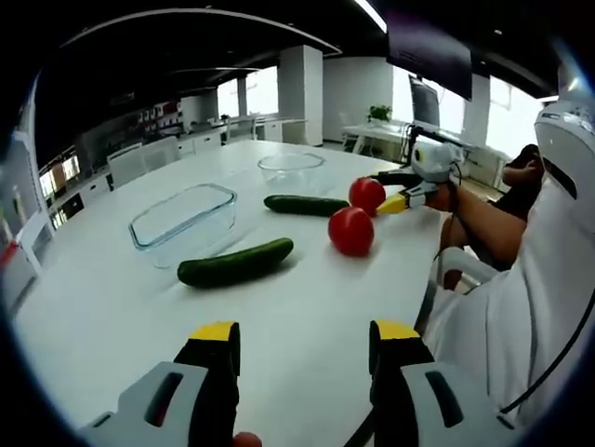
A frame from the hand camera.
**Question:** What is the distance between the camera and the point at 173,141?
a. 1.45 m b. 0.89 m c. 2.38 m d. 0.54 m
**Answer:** b. 0.89 m

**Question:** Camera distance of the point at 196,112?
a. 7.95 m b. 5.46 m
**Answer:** b. 5.46 m

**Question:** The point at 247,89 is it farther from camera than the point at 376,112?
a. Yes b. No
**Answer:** a. Yes

